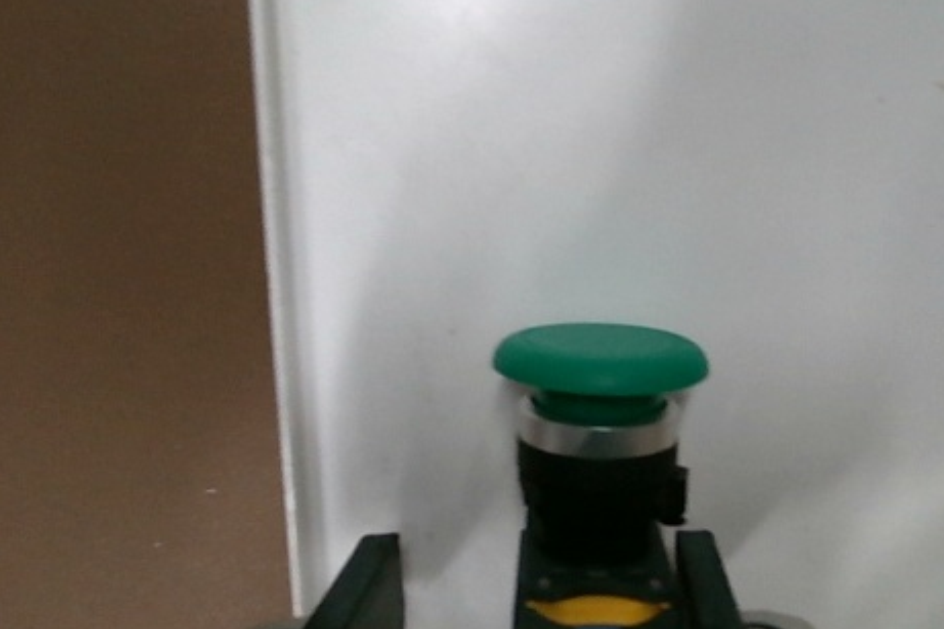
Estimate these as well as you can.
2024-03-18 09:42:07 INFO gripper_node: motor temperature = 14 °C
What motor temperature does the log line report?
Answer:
14 °C
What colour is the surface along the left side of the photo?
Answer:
The surface along the left side is brown.
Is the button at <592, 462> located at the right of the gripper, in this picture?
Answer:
Yes.
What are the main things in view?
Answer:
A mushroom-shaped push button, gripper fingers, a pale panel and a brown surface
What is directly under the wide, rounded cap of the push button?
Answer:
A shiny silver collar is under the cap, with a black body below it.
